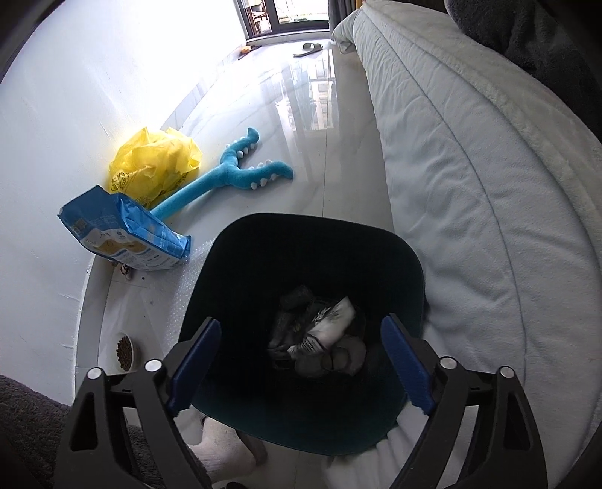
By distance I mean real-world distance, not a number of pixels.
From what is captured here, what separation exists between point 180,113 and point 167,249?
0.82m

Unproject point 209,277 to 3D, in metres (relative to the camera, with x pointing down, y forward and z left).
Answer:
(0.025, 0.230, 0.096)

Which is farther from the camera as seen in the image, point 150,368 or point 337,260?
point 337,260

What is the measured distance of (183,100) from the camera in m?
0.86

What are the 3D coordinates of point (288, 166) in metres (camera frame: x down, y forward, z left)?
(-0.245, 0.621, 0.034)

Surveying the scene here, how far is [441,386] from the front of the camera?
62mm

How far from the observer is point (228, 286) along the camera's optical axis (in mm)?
265

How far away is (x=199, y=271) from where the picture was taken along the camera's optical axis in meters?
0.55

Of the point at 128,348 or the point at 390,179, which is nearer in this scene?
the point at 390,179

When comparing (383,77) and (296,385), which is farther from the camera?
(296,385)

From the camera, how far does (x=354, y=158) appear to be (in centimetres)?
62.4

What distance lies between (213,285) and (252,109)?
881 mm

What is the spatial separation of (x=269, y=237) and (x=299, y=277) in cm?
12.8

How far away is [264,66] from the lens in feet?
3.46

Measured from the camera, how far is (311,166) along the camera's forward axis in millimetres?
635

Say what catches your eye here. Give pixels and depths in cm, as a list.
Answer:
- dark bin [240,240]: 25.5 cm
- pet food bowl [124,351]: 46.8 cm

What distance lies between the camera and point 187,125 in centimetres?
87.9

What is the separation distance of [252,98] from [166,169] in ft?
1.83
